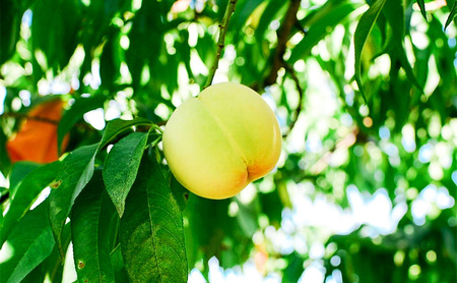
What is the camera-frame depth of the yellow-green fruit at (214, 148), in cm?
39.1
